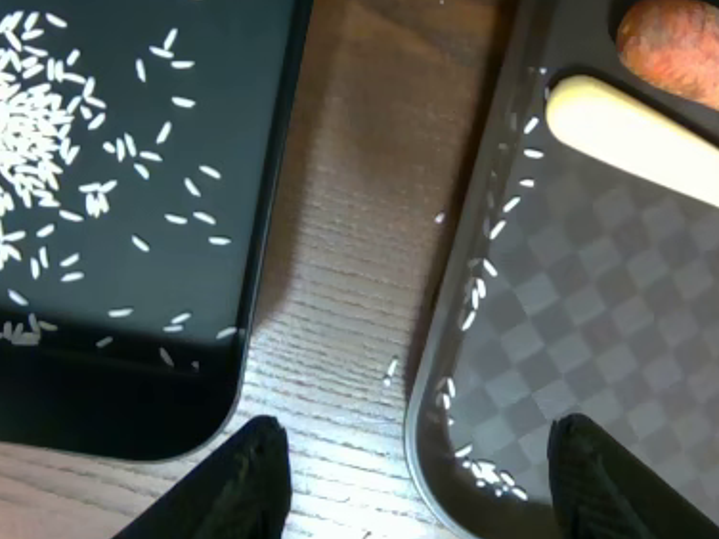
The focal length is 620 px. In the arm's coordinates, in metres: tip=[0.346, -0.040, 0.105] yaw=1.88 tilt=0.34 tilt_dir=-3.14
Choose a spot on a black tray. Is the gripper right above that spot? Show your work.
Black tray: at (71, 396)
Going straight down, the gripper lands at: (375, 282)
Gap right in the picture: about -0.093 m
Gap up in the picture: about -0.031 m
Picture right, in the arm's axes = (cos(yaw), sin(yaw)) = (cos(1.88), sin(1.88)) = (-0.304, 0.953)
Picture up, in the arm's axes = (-sin(yaw), cos(yaw)) = (-0.953, -0.304)
Move = gap right * picture right + gap up * picture up = -0.093 * (-0.304, 0.953) + (-0.031) * (-0.953, -0.304) = (0.058, -0.079) m
Target = tip + move = (0.346, -0.040) + (0.058, -0.079) = (0.404, -0.119) m
Length of the move = sqrt(0.058^2 + (-0.079)^2) = 0.098 m
Lined up (within 0.02 m)? 0.098 >= 0.02, so no
